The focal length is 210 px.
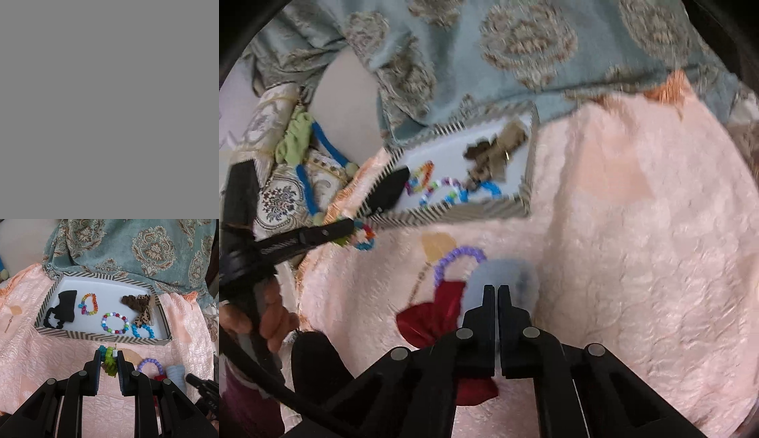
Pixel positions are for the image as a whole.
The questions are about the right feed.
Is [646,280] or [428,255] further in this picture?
[428,255]

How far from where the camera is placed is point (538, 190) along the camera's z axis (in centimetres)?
23.2

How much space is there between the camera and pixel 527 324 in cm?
8.3

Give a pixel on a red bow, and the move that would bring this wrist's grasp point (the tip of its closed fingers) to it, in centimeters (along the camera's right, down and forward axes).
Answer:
[435,317], offset (-4.3, 2.3, 1.8)

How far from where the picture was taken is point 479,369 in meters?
0.064

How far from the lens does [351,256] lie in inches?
12.75

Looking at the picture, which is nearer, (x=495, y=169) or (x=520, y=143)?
(x=495, y=169)

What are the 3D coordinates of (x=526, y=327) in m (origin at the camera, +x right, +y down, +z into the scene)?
(0.015, 0.037, 0.080)

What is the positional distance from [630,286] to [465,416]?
171 millimetres

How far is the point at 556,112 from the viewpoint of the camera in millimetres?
304

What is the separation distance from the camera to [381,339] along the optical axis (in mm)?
197

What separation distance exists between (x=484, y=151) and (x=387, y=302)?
247mm

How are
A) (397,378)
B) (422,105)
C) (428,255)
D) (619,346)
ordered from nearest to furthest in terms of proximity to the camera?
(397,378) → (619,346) → (428,255) → (422,105)

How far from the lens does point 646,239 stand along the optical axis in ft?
0.466

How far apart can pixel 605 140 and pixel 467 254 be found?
0.755 ft

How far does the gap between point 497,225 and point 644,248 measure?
151 mm

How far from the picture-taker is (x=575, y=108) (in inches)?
11.18

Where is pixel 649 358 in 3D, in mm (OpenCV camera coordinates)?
(108, 82, 93)

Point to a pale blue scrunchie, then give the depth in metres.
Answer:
(506, 275), 0.133 metres
